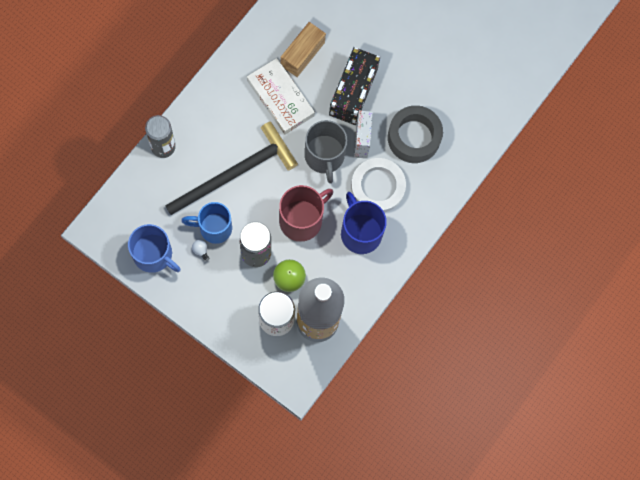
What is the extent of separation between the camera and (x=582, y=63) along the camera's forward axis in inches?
145.26

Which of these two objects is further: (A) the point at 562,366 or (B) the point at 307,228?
(A) the point at 562,366

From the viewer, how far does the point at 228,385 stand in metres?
3.440

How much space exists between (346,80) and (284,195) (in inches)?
11.65

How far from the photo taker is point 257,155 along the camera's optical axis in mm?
2771

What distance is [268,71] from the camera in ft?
9.230

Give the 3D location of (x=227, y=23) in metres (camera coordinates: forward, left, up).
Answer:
(3.681, 0.261, 0.611)

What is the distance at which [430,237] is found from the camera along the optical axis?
9.080 ft

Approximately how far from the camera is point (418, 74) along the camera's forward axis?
112.34 inches

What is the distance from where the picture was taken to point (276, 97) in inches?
110.24

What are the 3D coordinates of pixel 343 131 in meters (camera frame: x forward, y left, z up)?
(2.713, -0.049, 0.226)

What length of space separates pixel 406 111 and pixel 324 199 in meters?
0.260

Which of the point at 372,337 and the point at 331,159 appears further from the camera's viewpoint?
the point at 372,337

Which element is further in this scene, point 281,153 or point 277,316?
point 281,153

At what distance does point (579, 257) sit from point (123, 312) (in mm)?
1242

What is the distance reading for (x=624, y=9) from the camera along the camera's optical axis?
3733mm

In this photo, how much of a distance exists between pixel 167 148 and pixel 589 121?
1.419 m
